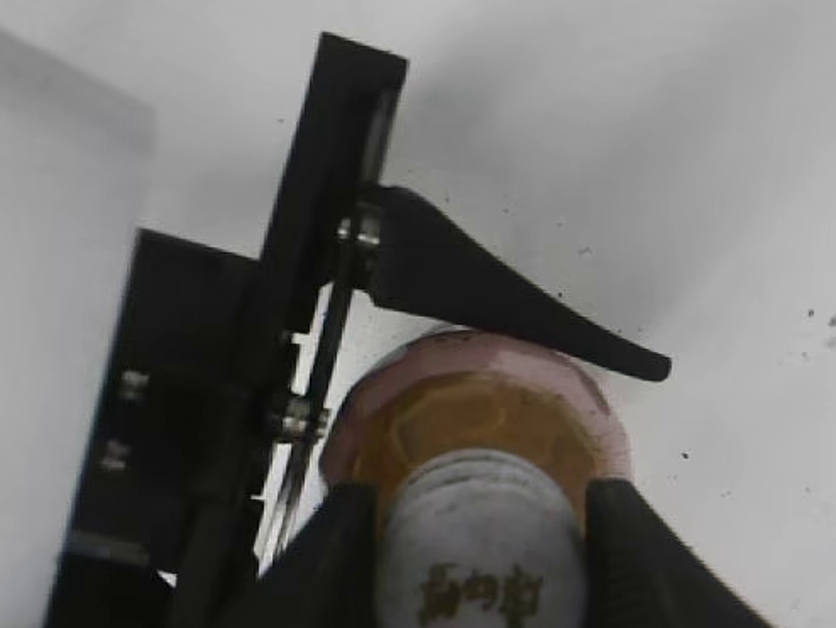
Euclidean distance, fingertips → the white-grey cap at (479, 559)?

Around 1.1 cm to the white-grey cap at (479, 559).

